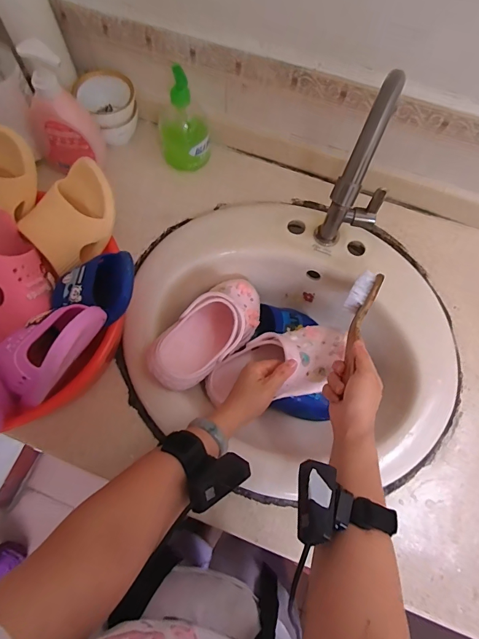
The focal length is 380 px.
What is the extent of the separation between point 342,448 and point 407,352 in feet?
0.727

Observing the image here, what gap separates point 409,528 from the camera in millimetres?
486

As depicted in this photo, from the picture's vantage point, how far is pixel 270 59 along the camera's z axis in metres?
0.552

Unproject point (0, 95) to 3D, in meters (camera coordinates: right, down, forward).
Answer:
(-0.357, -0.334, 0.567)

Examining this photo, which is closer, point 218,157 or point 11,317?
point 11,317

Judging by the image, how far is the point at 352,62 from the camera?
52.2 centimetres

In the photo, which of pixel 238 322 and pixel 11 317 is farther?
pixel 238 322

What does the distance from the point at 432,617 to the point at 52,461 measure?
45.88 inches

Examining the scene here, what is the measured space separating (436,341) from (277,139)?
419mm

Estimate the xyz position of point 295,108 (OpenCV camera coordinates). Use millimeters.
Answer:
(88, -332, 599)

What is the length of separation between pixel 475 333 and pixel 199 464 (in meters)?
0.466

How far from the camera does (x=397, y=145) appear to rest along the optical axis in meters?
0.581

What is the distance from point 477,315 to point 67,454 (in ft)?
2.093

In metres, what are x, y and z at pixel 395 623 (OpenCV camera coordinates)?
(0.124, 0.241, 0.301)

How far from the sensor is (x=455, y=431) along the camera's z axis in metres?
0.532

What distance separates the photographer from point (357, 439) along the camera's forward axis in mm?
420

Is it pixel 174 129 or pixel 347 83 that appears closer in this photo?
pixel 347 83

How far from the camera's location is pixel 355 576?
1.047 feet

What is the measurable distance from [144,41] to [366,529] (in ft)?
2.380

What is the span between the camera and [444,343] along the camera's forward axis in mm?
569

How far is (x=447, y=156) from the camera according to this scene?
0.574 m

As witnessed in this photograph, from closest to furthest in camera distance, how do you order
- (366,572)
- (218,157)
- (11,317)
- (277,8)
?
(366,572) → (11,317) → (277,8) → (218,157)

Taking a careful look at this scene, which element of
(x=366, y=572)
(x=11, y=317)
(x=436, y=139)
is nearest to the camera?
(x=366, y=572)
